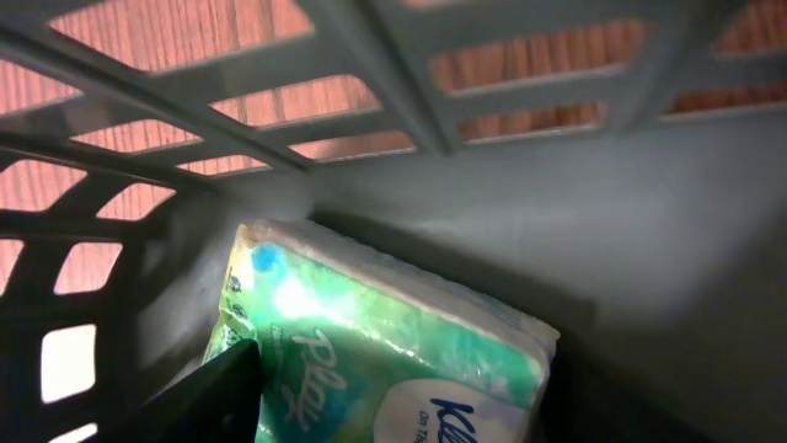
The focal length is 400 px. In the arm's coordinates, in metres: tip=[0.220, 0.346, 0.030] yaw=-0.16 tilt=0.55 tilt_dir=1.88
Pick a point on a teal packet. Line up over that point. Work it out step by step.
Teal packet: pixel (406, 361)
Spot straight below the gripper: (391, 364)
Error right in the picture ≈ 0.008 m
Error up in the picture ≈ 0.007 m
Picture right, in the arm's axes = (cos(yaw), sin(yaw)) = (cos(-0.16), sin(-0.16)) = (0.987, -0.159)
Picture up, in the arm's axes = (-sin(yaw), cos(yaw)) = (0.159, 0.987)
Move = error right × picture right + error up × picture up = 0.008 × (0.987, -0.159) + 0.007 × (0.159, 0.987) = (0.009, 0.006) m
Goal = tip + move = (0.220, 0.346) + (0.009, 0.006) = (0.229, 0.352) m
Distance to move = √(0.009² + 0.006²) = 0.011 m
Lined up before the move (within 0.02 m)? 0.011 < 0.02, so yes
